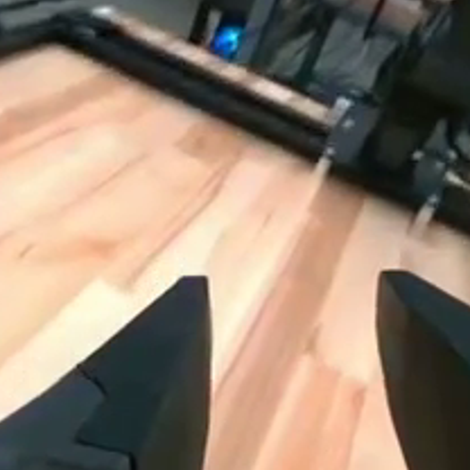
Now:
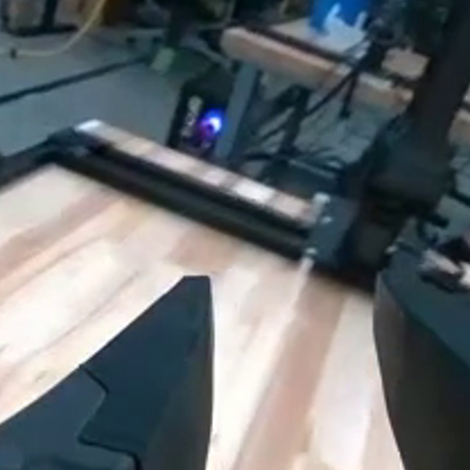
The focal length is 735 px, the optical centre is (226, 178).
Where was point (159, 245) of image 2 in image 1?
[166, 132]
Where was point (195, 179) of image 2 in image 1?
[211, 72]
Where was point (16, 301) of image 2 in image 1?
[7, 173]
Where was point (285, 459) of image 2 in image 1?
[290, 359]
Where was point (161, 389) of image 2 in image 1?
on the gripper
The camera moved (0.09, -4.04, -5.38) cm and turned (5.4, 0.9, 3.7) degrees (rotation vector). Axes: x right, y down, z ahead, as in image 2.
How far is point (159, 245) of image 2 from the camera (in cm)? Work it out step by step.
Match in image 1: (166, 132)
Lens distortion: small
Corrected for the turn = (166, 132) rotated by (-5.4, -0.9, -3.7) degrees = (154, 206)
Disparity in y = 206 − 245 = -39 px
Pixels from centre = 206 − 178 = 28 px
Depth = (focal length × move down − pixels from centre × move ahead) ÷ disparity = (735 × (-4.04) − 28 × (-5.38)) ÷ (-39) = (-2969.4 − (-150.64)) ÷ (-39) = -2818.76 ÷ (-39) = 72.3 cm
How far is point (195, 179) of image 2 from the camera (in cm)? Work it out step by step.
Match in image 1: (211, 72)
Lens distortion: small
Corrected for the turn = (211, 72) rotated by (-5.4, -0.9, -3.7) degrees = (195, 143)
Disparity in y = 143 − 179 = -36 px
Pixels from centre = 143 − 178 = -35 px
Depth = (focal length × move down − pixels from centre × move ahead) ÷ disparity = (735 × (-4.04) − (-35) × (-5.38)) ÷ (-36) = (-2969.4 − 188.3) ÷ (-36) = -3157.7 ÷ (-36) = 87.7 cm
